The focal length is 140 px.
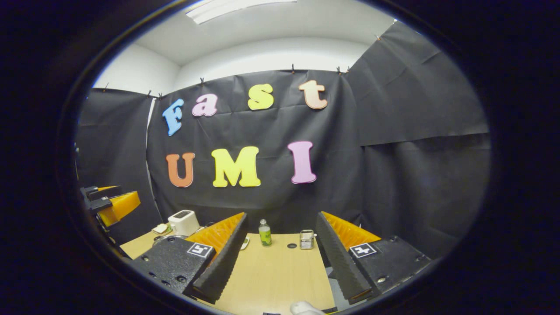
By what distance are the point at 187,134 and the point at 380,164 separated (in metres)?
1.394

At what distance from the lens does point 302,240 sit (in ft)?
2.015

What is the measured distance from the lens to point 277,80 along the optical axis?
968 millimetres

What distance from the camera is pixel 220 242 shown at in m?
0.082

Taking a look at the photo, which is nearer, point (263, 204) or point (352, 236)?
point (352, 236)

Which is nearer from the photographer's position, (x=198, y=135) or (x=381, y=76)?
(x=381, y=76)

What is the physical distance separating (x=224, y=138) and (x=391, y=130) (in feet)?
3.562

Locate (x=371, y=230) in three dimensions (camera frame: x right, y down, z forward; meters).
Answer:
(0.617, 0.539, 0.704)

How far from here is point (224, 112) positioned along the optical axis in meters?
0.959

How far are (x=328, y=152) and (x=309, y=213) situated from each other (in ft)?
1.645

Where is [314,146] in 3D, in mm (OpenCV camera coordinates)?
(224, -109, 914)

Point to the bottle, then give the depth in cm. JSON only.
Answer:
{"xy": [264, 234], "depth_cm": 63.6}

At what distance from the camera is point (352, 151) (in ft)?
2.948

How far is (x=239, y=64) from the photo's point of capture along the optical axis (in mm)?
1022

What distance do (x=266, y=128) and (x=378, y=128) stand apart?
751mm

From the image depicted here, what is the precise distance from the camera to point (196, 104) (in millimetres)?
922

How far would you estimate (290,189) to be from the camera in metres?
0.910

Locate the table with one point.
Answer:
(280, 275)

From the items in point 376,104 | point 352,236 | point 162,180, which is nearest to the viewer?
point 352,236
